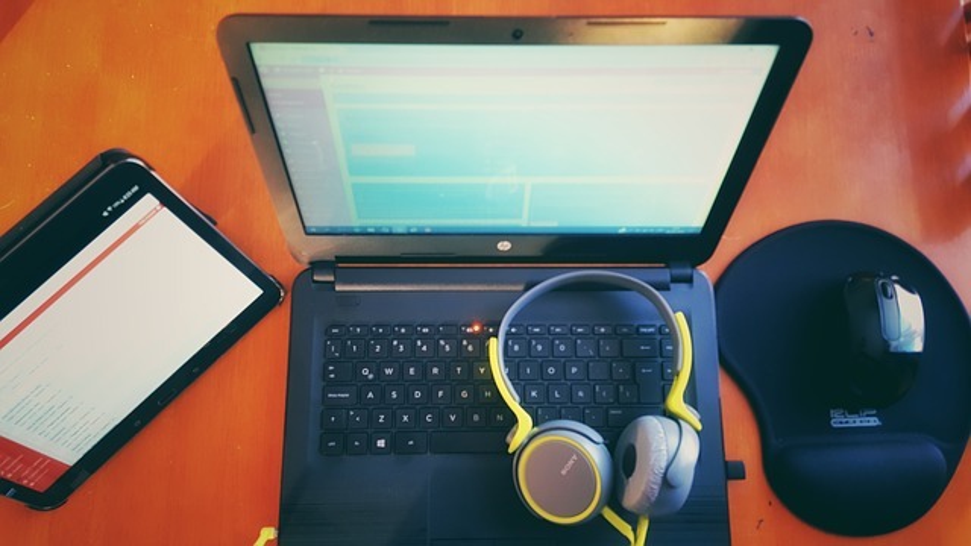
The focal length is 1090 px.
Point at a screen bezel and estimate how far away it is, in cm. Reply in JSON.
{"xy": [510, 34], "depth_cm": 69.2}
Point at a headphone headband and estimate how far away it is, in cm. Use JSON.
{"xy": [603, 279], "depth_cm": 82.6}
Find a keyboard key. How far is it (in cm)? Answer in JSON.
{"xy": [468, 442], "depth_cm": 83.2}
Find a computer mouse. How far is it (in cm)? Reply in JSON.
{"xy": [882, 337], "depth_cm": 80.8}
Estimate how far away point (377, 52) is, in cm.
70.7
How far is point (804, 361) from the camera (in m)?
0.86
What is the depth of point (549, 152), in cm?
77.6
